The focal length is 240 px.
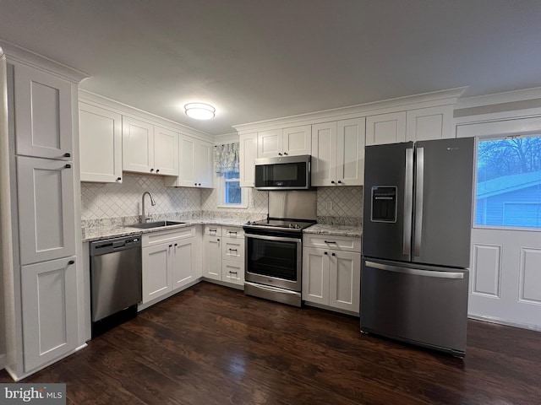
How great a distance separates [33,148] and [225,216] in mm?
2716

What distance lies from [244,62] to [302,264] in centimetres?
221

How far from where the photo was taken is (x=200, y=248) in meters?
3.61

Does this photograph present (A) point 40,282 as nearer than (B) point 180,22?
No

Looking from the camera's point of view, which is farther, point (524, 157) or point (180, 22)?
point (524, 157)

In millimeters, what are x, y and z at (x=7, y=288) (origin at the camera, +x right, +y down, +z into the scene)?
(-1947, 634, 1755)

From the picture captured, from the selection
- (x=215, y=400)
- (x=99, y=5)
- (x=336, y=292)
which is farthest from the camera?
(x=336, y=292)

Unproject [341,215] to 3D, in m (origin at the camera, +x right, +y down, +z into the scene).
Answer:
(0.97, 0.18, 3.28)

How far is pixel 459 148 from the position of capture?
1.98m

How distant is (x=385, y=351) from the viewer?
210 centimetres

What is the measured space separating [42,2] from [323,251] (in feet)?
9.51

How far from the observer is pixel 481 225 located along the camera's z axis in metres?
2.70

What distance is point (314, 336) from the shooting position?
91.0 inches

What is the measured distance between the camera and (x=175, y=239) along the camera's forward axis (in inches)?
123

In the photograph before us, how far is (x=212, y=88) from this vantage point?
2311mm

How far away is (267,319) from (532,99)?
358cm

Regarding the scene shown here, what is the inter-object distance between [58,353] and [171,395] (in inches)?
43.1

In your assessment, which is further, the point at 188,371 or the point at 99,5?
the point at 188,371

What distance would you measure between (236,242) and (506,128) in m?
3.41

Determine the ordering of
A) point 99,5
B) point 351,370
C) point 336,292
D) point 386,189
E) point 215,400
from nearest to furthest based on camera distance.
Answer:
point 99,5 < point 215,400 < point 351,370 < point 386,189 < point 336,292

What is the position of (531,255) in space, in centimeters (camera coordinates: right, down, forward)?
(271, 55, 247)

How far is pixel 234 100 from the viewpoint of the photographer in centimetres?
263

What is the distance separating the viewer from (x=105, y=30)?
1.50m
